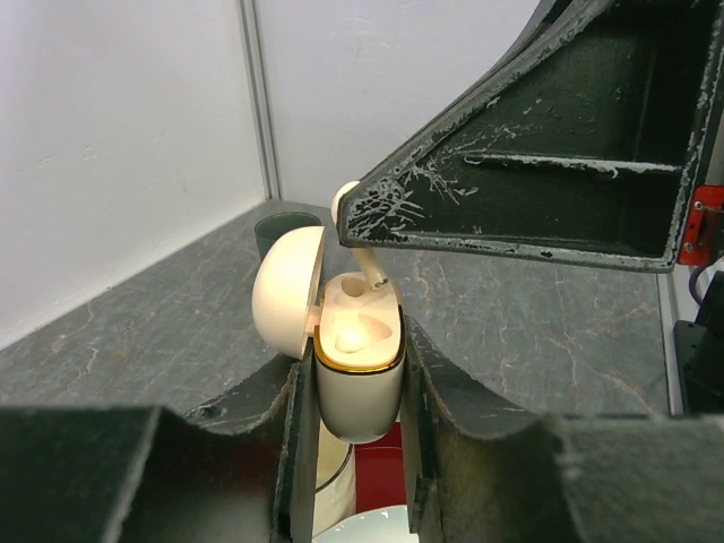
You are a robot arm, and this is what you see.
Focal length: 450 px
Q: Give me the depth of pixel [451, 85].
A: 70.5 cm
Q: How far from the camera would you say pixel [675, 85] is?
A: 9.9 cm
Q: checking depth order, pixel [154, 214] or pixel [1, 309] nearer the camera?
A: pixel [1, 309]
